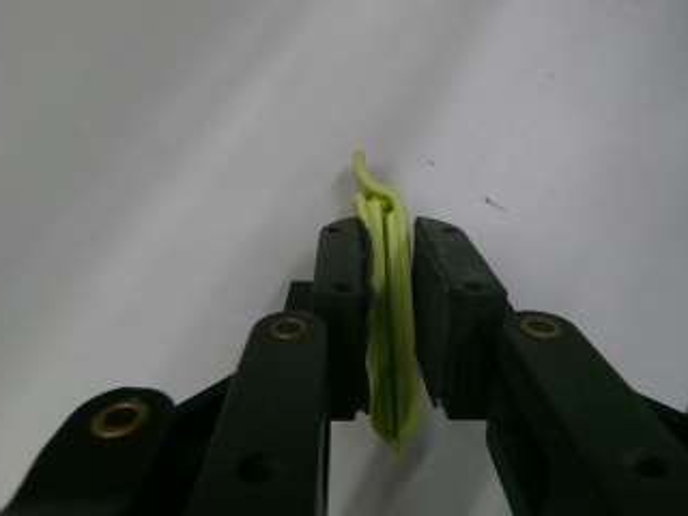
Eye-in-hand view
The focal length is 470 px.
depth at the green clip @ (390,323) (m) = 0.094
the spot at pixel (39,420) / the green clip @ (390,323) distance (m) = 0.085
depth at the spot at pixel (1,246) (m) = 0.124
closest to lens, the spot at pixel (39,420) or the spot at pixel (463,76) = spot at pixel (39,420)
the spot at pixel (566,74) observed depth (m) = 0.129
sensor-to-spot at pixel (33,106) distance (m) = 0.136
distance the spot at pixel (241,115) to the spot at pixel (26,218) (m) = 0.063
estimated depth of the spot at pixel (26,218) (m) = 0.126
